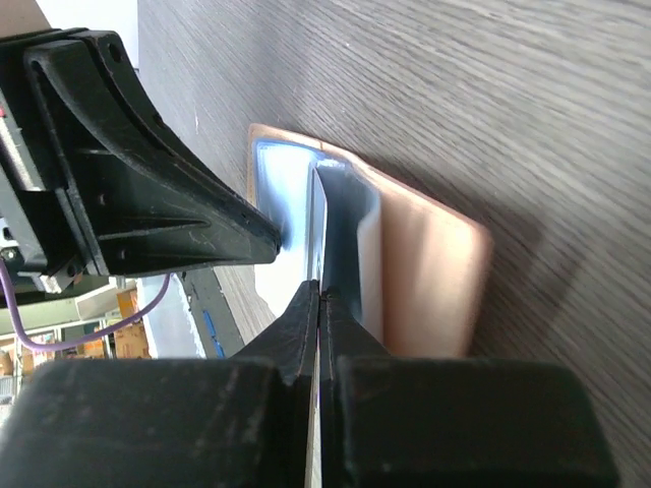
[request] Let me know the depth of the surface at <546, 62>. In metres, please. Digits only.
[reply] 0.088
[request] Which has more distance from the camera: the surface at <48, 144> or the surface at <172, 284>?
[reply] surface at <172, 284>
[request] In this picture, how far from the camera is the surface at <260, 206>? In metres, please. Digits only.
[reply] 0.212
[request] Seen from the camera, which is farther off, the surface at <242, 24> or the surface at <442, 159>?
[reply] surface at <242, 24>
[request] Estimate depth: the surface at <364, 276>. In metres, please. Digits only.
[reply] 0.135
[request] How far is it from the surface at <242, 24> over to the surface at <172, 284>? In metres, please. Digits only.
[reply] 0.376
